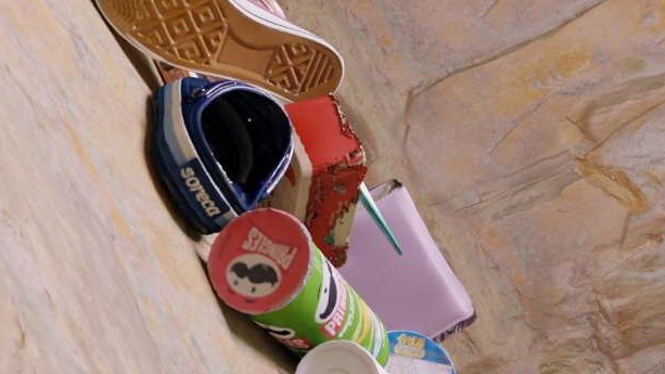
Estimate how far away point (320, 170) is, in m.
0.845
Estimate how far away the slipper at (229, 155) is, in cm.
77.3
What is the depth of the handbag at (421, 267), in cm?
124.3
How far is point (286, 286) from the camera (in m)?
0.700
